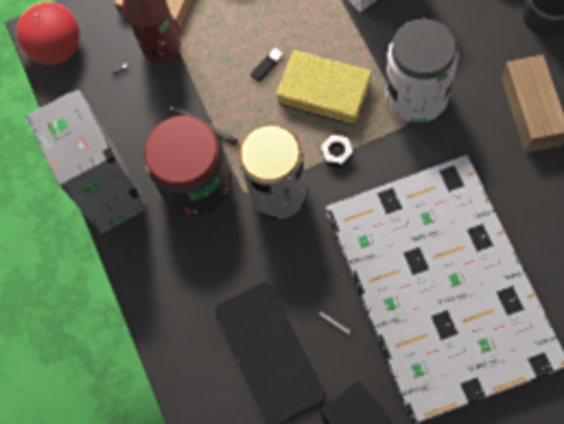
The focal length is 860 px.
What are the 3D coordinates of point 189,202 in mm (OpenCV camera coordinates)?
(-103, -11, 955)

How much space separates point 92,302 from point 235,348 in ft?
2.66

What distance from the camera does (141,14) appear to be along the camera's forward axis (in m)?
0.97

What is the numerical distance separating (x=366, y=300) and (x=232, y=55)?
0.35 m

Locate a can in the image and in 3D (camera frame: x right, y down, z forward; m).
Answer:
(274,171), at (-0.008, -0.042, 0.885)

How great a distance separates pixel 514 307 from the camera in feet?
3.02

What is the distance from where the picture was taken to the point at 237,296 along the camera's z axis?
964 mm

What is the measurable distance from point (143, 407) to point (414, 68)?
958 mm

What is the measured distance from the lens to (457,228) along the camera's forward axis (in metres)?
0.95

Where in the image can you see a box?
[86,160]

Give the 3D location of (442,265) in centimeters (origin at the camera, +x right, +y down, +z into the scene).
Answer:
(17.2, 5.7, 94.1)

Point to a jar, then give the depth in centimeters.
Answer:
(189,165), 91.5 centimeters

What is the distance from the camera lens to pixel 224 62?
42.11 inches

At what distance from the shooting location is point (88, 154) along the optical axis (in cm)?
86.6

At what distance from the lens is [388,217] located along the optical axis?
0.96 metres

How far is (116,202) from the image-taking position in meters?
0.96
